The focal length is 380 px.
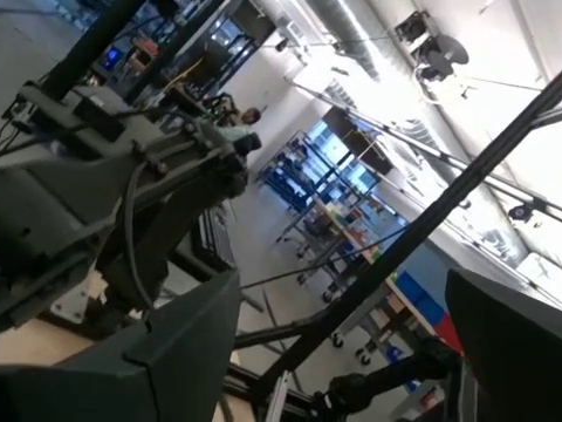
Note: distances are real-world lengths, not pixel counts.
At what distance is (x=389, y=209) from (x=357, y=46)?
2.076 meters

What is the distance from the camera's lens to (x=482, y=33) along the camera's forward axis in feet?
10.506

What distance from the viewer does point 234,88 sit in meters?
5.000

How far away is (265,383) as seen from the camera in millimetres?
793

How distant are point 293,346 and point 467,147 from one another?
4.633m

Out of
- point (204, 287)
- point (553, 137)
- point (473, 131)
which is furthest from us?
point (473, 131)

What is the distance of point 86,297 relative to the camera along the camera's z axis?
2.149 feet

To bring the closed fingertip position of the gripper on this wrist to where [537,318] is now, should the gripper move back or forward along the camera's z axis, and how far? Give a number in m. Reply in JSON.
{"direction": "back", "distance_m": 0.039}

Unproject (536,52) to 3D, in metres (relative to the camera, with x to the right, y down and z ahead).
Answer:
(2.020, -1.254, 2.848)

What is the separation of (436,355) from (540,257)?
4998 mm

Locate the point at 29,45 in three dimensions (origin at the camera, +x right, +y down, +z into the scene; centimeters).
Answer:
(-268.4, -177.7, 423.8)

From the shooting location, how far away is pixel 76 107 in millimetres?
919

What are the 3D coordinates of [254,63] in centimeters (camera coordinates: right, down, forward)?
(-33.2, -190.3, 495.9)

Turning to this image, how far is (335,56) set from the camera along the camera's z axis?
4875 mm

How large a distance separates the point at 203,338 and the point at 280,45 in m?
5.289

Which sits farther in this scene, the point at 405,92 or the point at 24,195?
the point at 405,92

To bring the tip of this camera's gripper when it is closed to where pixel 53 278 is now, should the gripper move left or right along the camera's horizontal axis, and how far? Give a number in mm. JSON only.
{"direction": "left", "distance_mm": 146}

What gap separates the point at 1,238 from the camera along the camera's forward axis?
0.699 feet

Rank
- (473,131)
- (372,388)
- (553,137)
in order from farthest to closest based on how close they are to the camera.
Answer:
(473,131)
(553,137)
(372,388)

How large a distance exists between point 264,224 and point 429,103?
8.648ft

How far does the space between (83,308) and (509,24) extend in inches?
137.36

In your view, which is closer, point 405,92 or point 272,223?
point 405,92

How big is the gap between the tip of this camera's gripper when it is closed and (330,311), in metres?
0.686

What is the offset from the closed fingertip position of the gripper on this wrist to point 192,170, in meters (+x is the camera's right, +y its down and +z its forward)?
(-0.095, -0.056, 0.233)

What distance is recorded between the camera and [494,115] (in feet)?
12.662

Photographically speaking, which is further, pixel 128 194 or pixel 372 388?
pixel 372 388

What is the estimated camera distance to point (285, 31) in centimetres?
480.9
